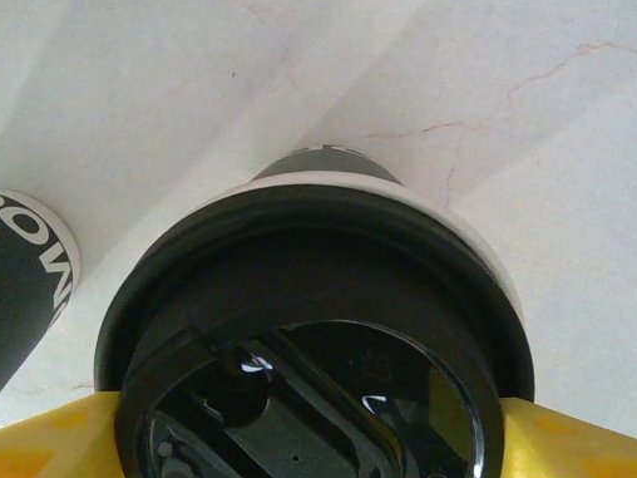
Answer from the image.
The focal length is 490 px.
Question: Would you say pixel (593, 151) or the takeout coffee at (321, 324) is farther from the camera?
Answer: pixel (593, 151)

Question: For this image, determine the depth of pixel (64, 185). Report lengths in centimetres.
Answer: about 20.5 cm

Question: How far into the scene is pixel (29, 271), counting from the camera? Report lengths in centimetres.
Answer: about 17.5 cm

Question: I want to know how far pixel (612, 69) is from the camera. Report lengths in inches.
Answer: about 7.2 in

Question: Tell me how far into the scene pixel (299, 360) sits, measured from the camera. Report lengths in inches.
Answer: about 3.1 in

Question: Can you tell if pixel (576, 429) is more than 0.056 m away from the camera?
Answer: yes

